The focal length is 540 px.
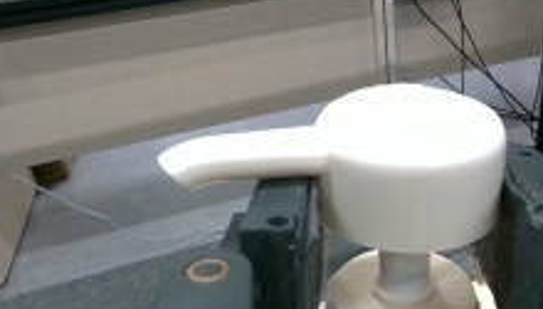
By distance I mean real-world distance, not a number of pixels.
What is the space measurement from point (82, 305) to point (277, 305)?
1.549 meters

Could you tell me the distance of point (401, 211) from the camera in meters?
0.082

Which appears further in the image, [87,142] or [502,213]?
[87,142]

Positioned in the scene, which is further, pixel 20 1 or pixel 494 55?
pixel 494 55

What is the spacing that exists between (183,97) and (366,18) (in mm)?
549

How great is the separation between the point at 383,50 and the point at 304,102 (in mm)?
276

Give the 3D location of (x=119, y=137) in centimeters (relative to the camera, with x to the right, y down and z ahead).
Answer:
(-39.6, -4.7, 150.9)

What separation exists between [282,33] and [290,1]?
89 millimetres

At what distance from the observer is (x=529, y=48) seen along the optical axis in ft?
5.270

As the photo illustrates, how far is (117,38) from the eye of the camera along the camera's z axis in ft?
4.564

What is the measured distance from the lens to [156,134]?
152.8cm

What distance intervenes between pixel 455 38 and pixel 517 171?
5.170 feet

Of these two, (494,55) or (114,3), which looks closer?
(114,3)

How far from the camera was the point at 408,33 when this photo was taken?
1.507 meters

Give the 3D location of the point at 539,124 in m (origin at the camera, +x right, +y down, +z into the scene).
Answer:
(0.708, -0.078, 1.320)

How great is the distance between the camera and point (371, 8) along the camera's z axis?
1463 mm

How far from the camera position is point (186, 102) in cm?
150.1

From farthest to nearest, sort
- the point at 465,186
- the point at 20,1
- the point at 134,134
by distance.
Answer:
the point at 134,134, the point at 20,1, the point at 465,186

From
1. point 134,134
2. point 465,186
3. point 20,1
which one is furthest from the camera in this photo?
point 134,134

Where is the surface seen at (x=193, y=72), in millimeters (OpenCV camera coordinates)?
(-198, -218, 1466)

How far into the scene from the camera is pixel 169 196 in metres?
1.930

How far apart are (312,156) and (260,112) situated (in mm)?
1475

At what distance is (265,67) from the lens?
1498 millimetres
